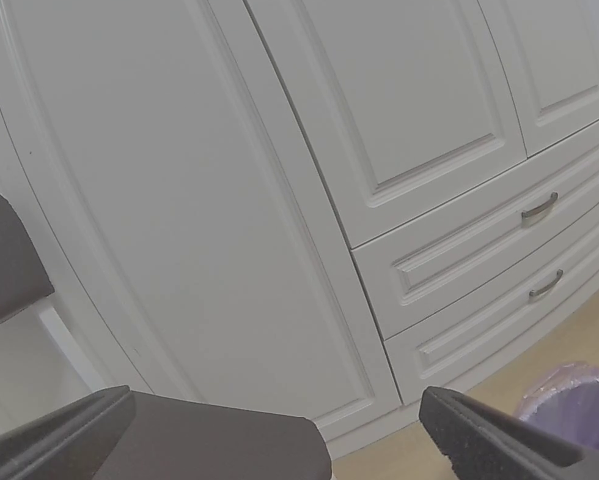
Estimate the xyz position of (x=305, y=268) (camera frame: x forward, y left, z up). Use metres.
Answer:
(0.481, -0.010, -0.043)

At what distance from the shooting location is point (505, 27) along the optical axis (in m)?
0.46

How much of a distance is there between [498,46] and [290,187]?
461 millimetres

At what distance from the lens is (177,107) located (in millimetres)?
392

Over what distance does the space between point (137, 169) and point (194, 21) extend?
222 mm

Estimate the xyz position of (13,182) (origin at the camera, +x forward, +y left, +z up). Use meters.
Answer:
(0.361, 0.426, 0.086)

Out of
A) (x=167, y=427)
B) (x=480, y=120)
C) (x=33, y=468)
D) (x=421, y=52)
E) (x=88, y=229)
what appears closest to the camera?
(x=33, y=468)

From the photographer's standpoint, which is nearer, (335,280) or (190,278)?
(190,278)

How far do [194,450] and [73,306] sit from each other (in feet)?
1.11

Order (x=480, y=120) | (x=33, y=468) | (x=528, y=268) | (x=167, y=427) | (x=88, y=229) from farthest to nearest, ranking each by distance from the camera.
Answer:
1. (x=528, y=268)
2. (x=480, y=120)
3. (x=88, y=229)
4. (x=167, y=427)
5. (x=33, y=468)

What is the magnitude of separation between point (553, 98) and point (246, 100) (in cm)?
60.4

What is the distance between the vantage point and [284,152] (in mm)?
436

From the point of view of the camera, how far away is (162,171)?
0.41 metres

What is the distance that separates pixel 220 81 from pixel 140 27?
14.1 centimetres

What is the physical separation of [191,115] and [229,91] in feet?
0.20

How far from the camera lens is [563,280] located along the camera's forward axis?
0.62m

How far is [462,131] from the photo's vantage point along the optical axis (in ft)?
1.59

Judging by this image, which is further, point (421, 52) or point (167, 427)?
point (421, 52)

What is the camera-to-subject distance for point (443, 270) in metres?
0.53

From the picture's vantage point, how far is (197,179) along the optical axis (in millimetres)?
420

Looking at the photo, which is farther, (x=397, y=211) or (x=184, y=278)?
(x=397, y=211)

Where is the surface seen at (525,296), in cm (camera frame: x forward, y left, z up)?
(59.5, -48.4, -12.0)

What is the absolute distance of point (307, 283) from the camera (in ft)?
1.60
